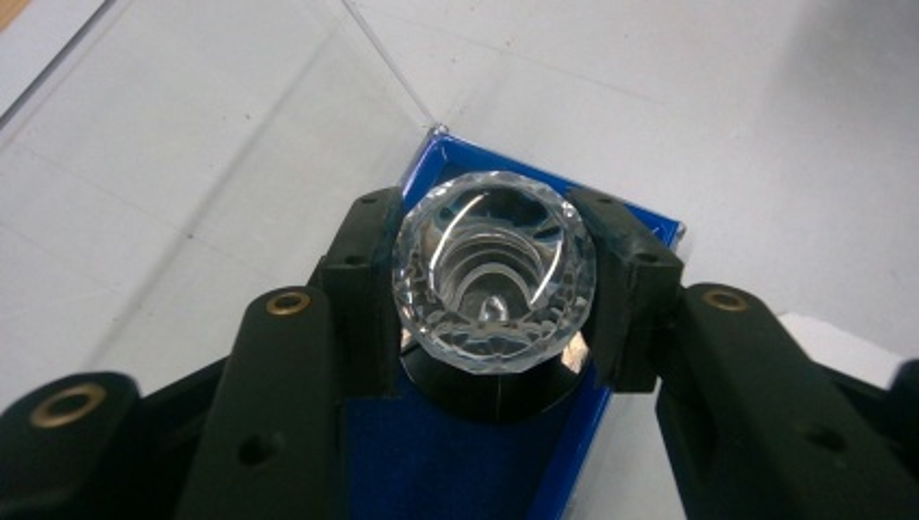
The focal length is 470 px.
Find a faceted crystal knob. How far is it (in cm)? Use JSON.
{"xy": [493, 254], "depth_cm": 10.0}
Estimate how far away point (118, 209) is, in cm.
18.2
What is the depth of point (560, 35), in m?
0.185
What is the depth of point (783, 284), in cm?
14.5
